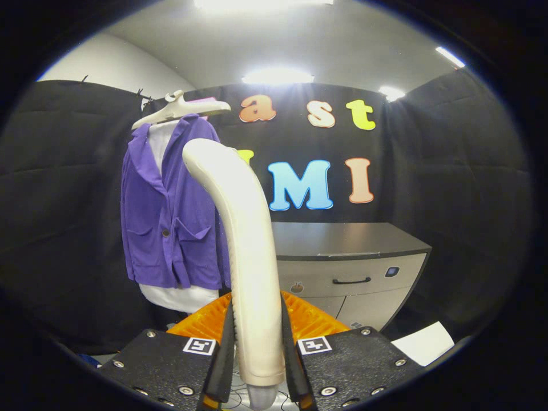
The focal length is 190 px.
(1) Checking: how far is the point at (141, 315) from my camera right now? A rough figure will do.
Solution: 76 centimeters
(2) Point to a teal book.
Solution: No teal book in this image
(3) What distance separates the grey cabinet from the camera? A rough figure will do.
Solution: 42 centimeters
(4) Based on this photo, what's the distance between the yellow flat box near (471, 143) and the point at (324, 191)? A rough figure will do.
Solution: Not in the image
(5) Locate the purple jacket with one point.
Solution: (163, 217)
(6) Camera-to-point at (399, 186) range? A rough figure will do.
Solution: 98 centimeters
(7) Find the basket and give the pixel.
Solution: Not in frame
